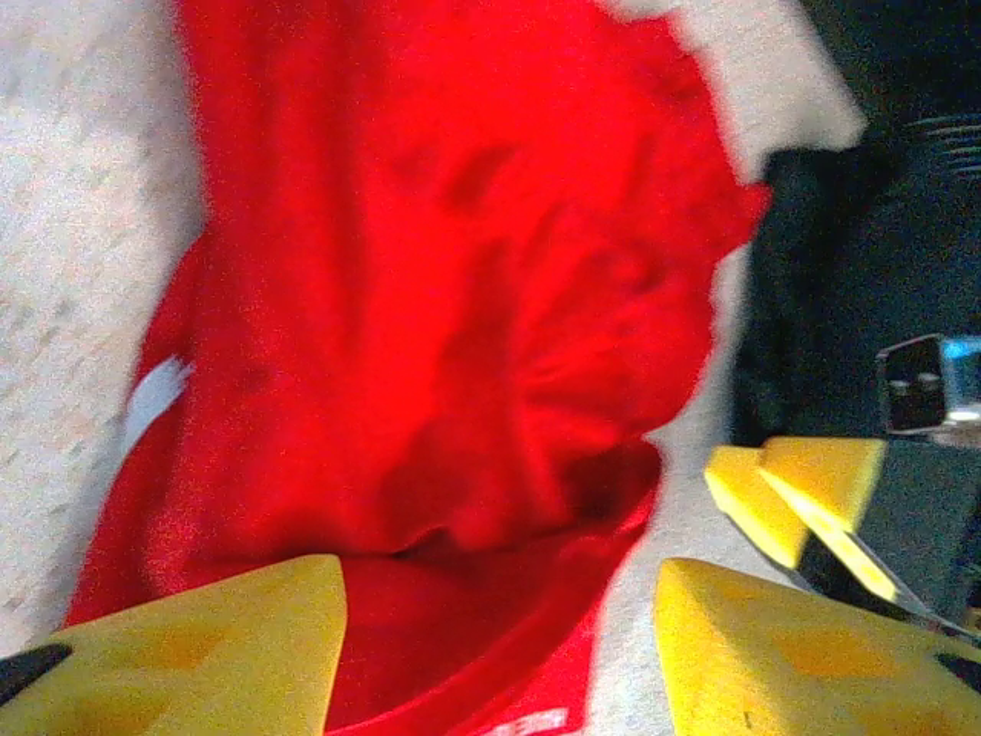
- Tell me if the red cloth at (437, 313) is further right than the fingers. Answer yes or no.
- no
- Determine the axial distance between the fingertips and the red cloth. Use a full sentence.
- Along the gripper's pointing direction, the red cloth lies ahead of the fingertips by 101 mm.
